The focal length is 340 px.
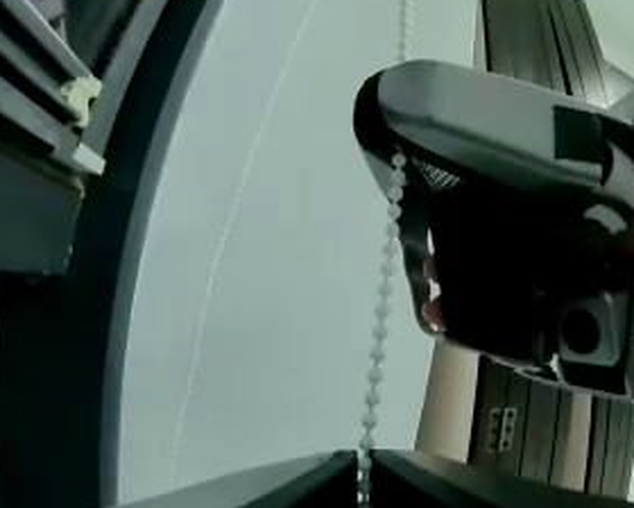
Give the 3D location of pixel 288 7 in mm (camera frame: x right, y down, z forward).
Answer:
(-30, -231, 290)

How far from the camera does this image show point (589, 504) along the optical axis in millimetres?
49

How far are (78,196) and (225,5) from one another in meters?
0.21

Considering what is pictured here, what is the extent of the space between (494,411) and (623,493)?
1.494 feet

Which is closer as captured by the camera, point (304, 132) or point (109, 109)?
point (109, 109)

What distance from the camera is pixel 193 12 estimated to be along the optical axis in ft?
0.82

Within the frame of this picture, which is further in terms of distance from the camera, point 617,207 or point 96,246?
point 96,246

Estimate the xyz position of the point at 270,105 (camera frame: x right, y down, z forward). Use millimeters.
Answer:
(-39, -123, 276)

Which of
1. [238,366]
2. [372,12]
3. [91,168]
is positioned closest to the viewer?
[91,168]

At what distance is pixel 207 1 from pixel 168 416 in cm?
34.0

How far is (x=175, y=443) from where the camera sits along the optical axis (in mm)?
239

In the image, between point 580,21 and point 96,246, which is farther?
point 580,21

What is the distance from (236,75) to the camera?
0.28 meters

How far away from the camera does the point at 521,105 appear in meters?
0.09

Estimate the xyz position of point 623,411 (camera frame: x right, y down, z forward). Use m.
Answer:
(0.529, 0.264, 0.416)

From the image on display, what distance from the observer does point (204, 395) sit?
0.25 metres

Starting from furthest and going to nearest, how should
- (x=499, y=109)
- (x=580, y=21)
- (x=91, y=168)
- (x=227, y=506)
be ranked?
(x=580, y=21) > (x=91, y=168) > (x=499, y=109) > (x=227, y=506)

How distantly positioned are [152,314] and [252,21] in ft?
0.87

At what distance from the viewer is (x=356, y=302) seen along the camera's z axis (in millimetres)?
263

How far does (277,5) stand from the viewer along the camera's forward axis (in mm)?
290

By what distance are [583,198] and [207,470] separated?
0.984ft

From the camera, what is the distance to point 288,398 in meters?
0.25

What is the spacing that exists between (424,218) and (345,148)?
6.44 inches
